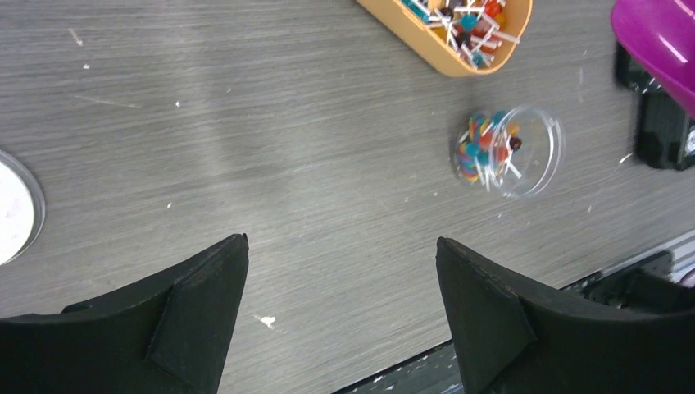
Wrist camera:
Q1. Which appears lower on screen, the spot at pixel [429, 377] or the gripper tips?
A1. In the shot, the spot at pixel [429, 377] appears lower than the gripper tips.

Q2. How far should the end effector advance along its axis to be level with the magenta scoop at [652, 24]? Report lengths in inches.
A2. About 5.1 inches, forward only.

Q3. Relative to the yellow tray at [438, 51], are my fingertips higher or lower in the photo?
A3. In the photo, the fingertips appear lower than the yellow tray at [438, 51].

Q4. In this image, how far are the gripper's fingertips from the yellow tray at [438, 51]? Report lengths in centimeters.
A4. 20.6 centimeters from the fingertips.

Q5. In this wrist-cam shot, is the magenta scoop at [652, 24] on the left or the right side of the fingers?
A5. That's right.

